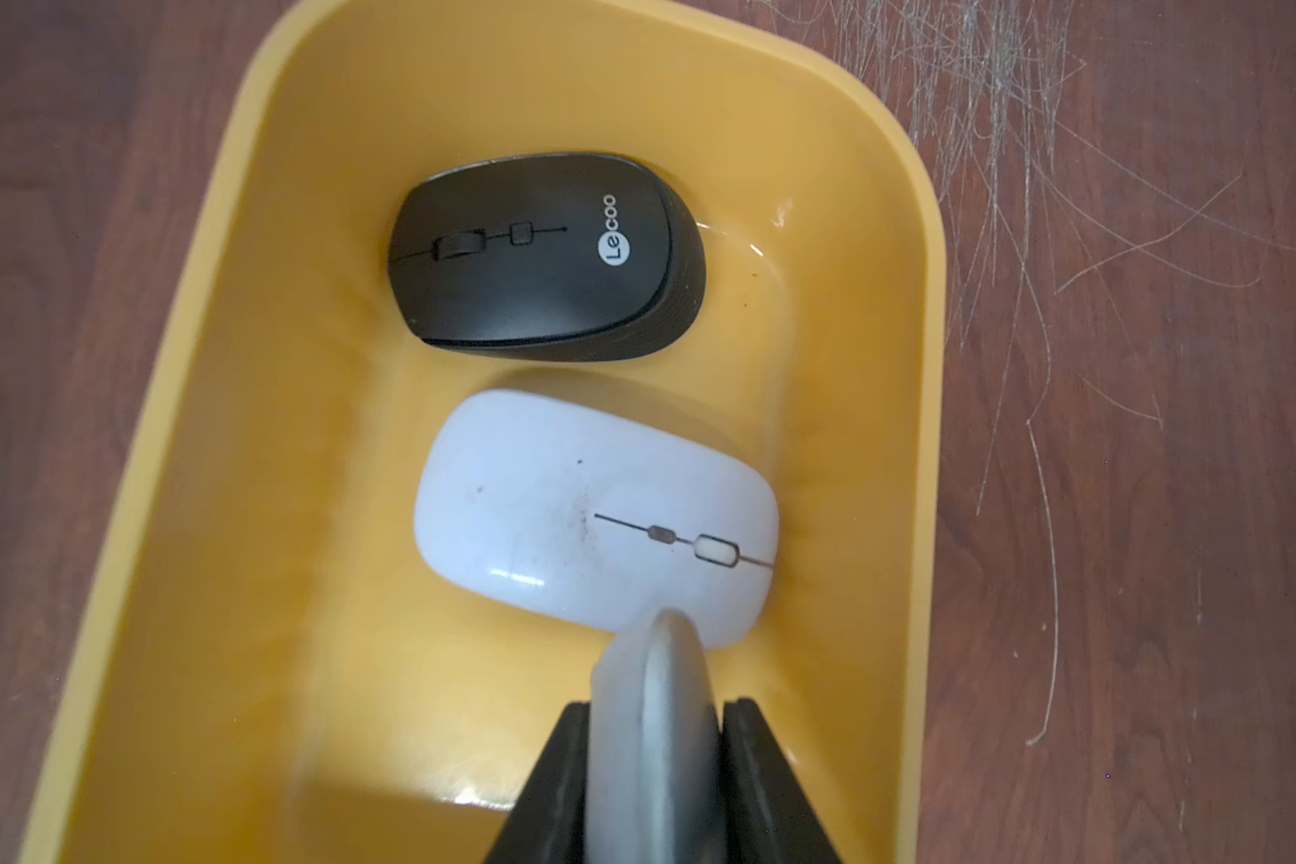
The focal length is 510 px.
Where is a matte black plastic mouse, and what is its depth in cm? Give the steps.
Location: (545, 258)
Edge pixels: (388, 257), (704, 257)
Span in pixels = 704 - 388 = 316 px
True span ≈ 9.5 cm
Distance from the camera = focal length × true span / span in pixels = 510 × 9.5 / 316 = 15.3 cm
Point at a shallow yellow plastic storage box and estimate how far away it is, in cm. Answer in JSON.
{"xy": [222, 393], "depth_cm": 10.6}
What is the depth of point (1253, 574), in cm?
22.2
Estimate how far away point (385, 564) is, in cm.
15.6
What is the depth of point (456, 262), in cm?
14.8
